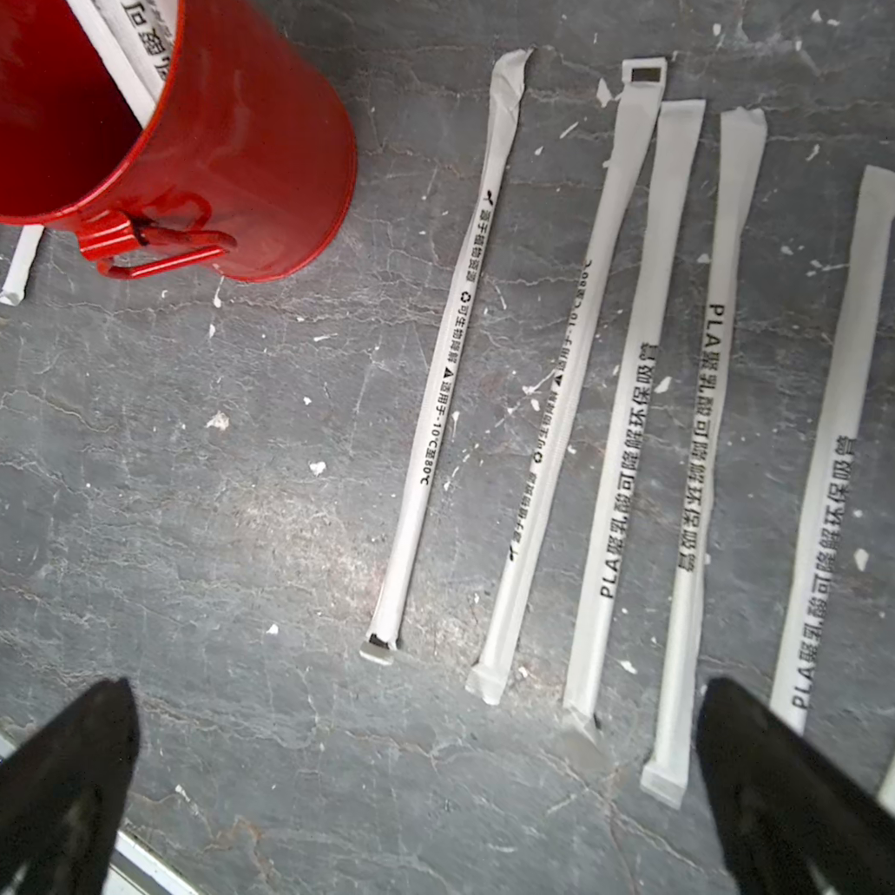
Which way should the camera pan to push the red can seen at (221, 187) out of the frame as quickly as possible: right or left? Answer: Right.
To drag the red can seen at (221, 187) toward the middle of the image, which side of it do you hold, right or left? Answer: Right.
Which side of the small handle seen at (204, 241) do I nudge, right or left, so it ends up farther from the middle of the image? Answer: Right.
